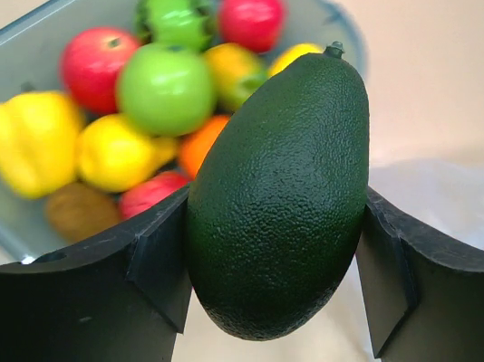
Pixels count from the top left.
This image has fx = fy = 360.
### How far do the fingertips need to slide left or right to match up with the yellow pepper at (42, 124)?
Left 0.20 metres

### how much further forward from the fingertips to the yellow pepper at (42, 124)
~0.12 metres

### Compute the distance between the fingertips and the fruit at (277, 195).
~0.05 metres

